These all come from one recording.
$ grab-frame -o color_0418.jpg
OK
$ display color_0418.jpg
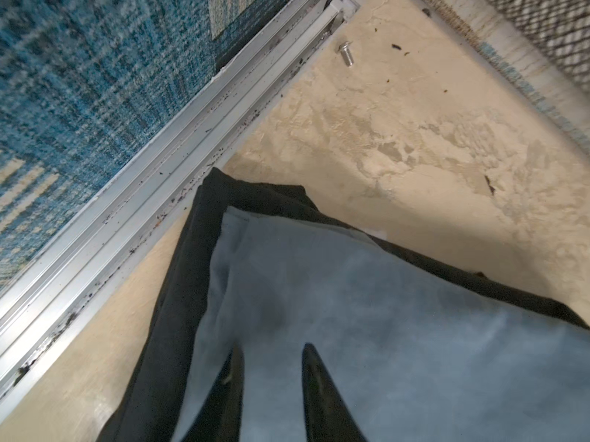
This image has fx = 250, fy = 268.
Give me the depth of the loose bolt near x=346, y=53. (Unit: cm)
19.2
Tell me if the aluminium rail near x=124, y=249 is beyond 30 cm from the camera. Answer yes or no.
no
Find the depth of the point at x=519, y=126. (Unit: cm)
22.0
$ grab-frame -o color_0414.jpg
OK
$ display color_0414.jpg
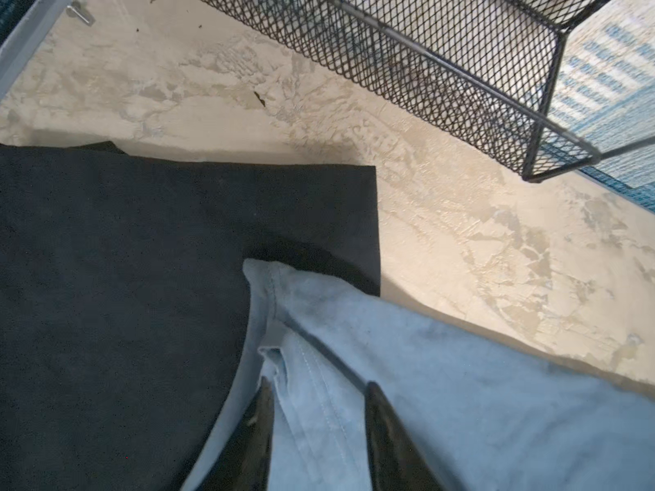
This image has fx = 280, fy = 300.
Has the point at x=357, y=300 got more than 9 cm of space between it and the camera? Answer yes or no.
yes
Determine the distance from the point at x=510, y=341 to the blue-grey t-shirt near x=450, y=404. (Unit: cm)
7.9
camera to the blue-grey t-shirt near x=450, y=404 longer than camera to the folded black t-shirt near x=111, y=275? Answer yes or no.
yes
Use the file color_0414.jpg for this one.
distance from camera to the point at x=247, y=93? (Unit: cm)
22.7
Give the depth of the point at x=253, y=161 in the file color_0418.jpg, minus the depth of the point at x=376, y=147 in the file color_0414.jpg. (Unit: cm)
-8.1
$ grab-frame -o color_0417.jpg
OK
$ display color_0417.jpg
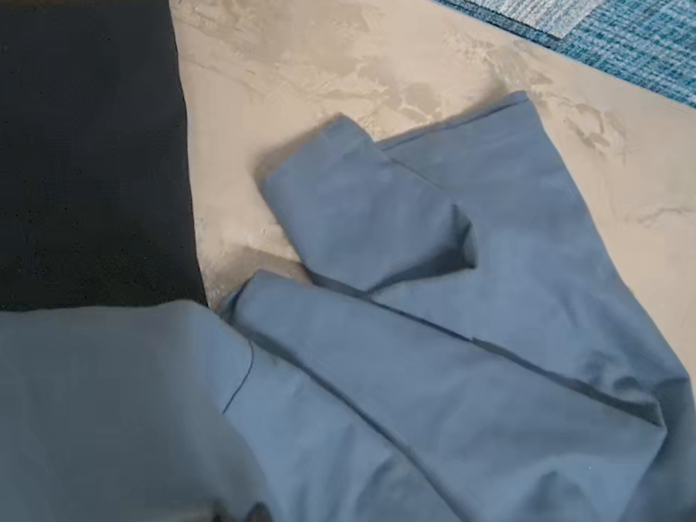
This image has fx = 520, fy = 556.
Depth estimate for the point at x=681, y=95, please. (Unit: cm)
54.5
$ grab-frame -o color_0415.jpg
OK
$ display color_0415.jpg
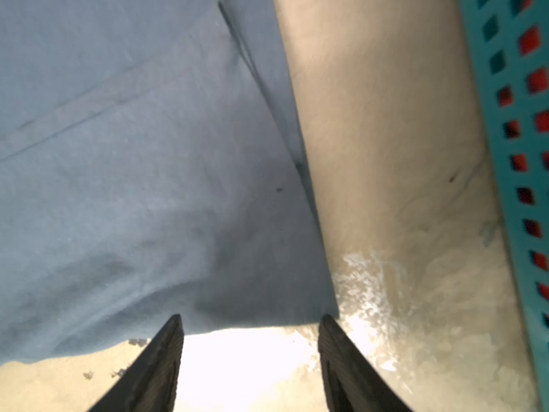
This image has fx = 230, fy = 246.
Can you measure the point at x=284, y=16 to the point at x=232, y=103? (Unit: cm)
4.3
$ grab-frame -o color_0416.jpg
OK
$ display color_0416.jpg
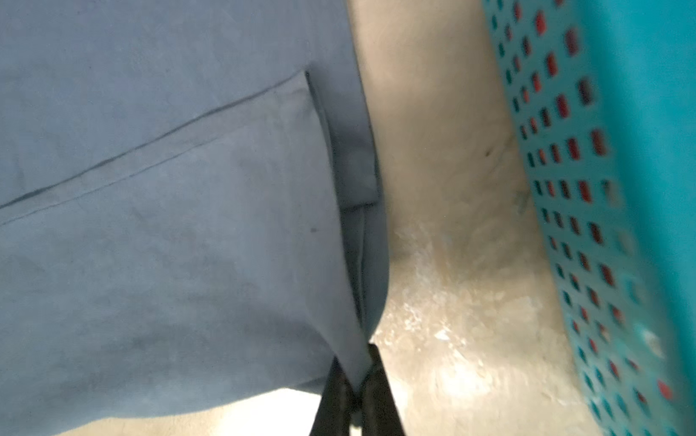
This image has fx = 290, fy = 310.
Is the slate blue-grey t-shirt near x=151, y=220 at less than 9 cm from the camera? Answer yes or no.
no
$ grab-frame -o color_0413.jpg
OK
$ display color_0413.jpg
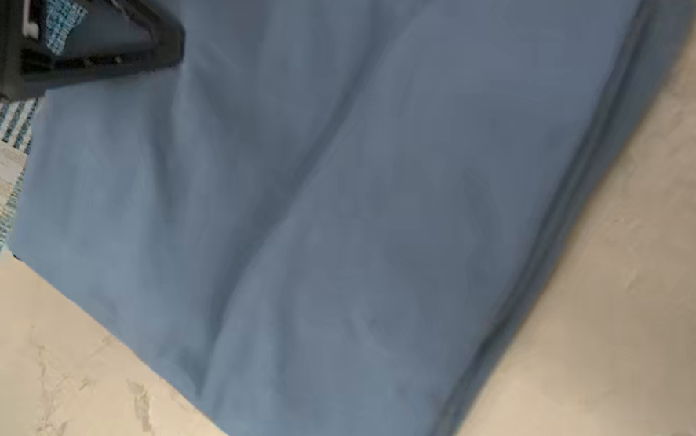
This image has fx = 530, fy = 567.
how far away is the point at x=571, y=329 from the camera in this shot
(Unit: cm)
20.6
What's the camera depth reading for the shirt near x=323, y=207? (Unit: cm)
24.8
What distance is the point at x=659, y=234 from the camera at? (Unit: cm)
20.6
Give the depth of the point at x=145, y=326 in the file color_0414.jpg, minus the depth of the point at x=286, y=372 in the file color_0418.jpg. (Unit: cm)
5.7
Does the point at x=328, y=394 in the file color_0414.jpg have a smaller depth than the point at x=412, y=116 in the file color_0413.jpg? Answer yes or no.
yes
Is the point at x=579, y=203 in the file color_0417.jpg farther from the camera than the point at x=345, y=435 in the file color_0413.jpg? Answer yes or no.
yes
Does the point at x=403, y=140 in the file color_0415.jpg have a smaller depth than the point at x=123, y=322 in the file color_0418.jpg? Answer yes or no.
yes
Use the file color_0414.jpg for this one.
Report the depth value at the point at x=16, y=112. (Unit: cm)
18.6
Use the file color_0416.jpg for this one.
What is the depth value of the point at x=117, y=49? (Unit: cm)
13.9
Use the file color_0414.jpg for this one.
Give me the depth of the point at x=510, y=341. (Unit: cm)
25.2
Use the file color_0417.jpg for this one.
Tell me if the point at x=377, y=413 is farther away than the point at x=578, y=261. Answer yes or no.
no
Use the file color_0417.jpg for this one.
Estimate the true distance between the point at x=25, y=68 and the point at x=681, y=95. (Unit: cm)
55.8
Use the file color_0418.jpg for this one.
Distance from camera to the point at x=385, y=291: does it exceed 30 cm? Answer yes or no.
no
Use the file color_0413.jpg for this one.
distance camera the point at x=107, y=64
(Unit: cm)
20.5
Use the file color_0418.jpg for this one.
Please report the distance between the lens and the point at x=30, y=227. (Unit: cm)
15.2
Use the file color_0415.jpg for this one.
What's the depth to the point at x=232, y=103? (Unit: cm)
10.6
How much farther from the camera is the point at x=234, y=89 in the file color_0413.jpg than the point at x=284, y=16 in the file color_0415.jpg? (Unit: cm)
14.1
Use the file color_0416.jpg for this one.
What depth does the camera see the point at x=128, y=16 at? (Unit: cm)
13.6
